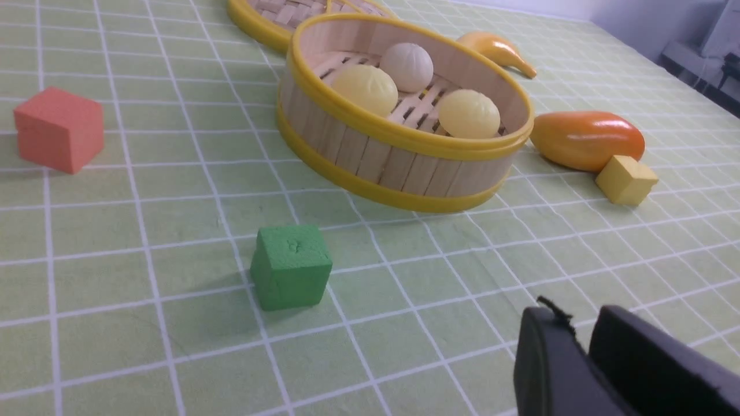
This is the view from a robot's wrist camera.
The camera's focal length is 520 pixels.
Query: Distance between the pink cube near [58, 117] and the mango near [576, 137] please
No need to be exact.
Result: 42 cm
Query: Let's figure out how wide the yellow cube near [625, 179] is. No need to be exact.
Result: 5 cm
Query: Between the pink cube near [58, 117] and the mango near [576, 137], which is further from where the shot was taken?
Result: The mango
